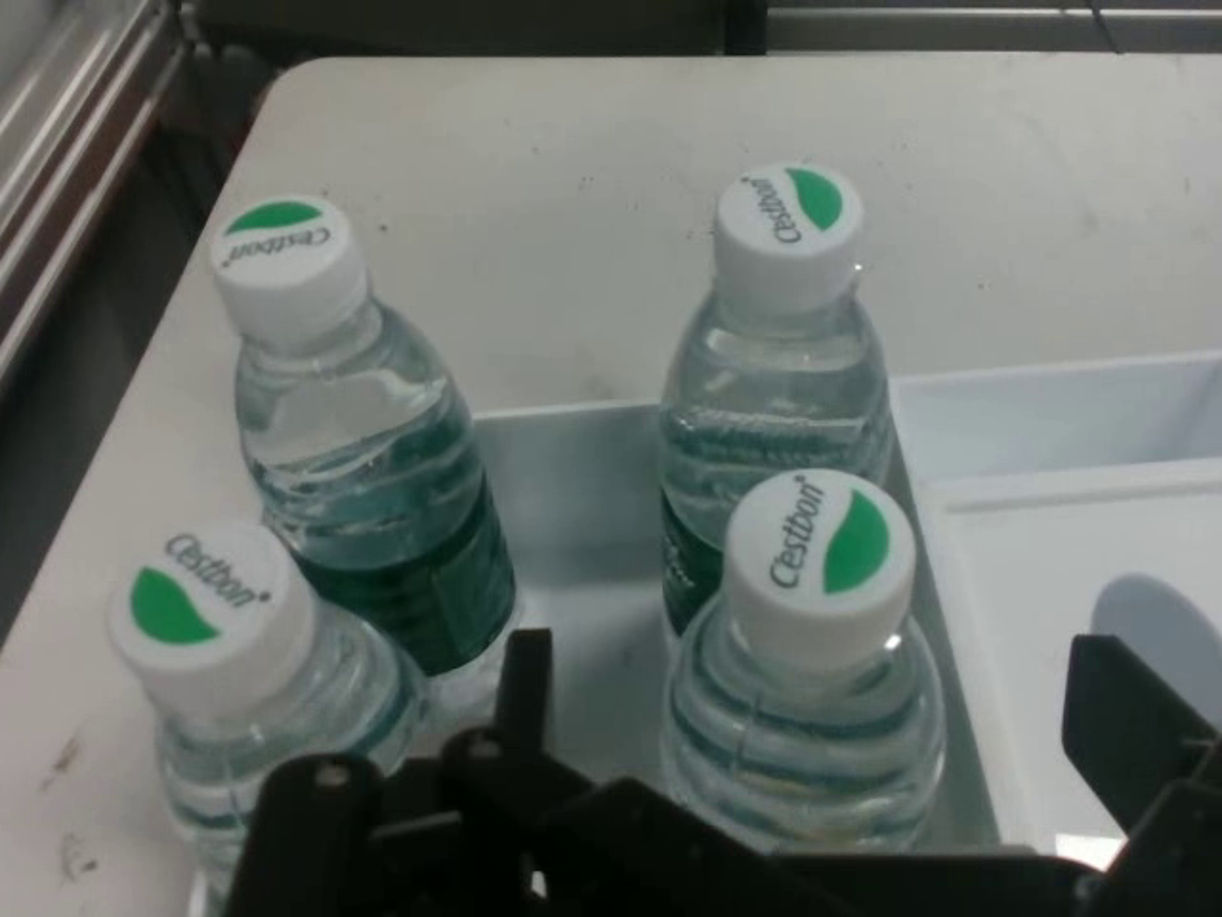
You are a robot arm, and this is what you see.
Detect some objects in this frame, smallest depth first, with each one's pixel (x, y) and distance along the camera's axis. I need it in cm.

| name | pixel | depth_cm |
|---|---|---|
| clear plastic water bottle | [245, 673] | 19.5 |
| clear plastic water bottle | [804, 709] | 21.7 |
| clear plastic water bottle | [781, 367] | 26.4 |
| clear plastic water bottle | [359, 451] | 28.4 |
| white plastic tray | [1053, 505] | 32.7 |

